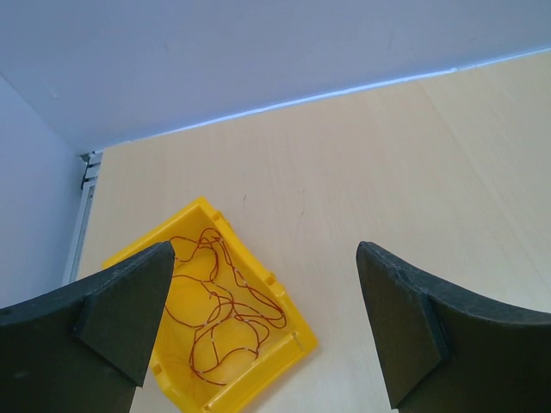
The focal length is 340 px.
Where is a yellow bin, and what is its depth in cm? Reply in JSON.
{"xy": [215, 357], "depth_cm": 32.9}
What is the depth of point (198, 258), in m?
0.389
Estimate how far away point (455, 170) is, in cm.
40.9
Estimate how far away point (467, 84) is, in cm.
48.8
